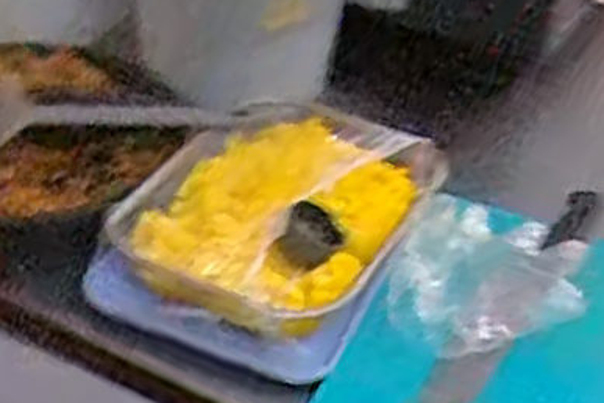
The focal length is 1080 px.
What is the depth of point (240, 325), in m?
0.921
